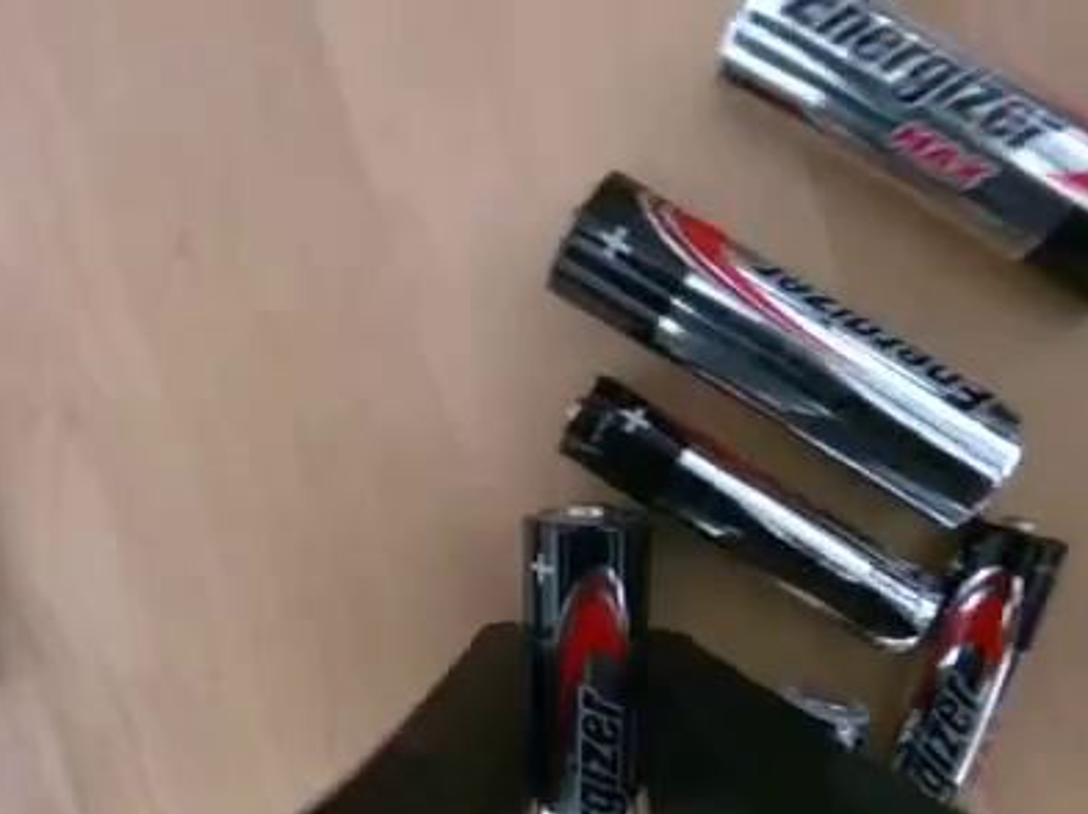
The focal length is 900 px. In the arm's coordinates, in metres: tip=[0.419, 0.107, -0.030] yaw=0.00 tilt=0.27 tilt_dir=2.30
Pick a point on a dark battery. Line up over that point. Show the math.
Dark battery: at (646, 455)
Going straight down, the gripper lands at: (605, 665)
Error right in the image: about 0.006 m
Error up in the image: about 0.028 m
Image right, in the arm's axes = (cos(yaw), sin(yaw)) = (cos(0.00), sin(0.00)) = (1.000, 0.000)
Image up, in the arm's axes = (-sin(yaw), cos(yaw)) = (0.000, 1.000)
Move = error right * image right + error up * image up = 0.006 * (1.000, 0.000) + 0.028 * (0.000, 1.000) = (0.006, 0.028) m
New position = tip + move = (0.419, 0.107) + (0.006, 0.028) = (0.425, 0.135) m
Length of the move = sqrt(0.006^2 + 0.028^2) = 0.029 m
Lined up to begin with (within 0.02 m)? 0.029 >= 0.02, so no
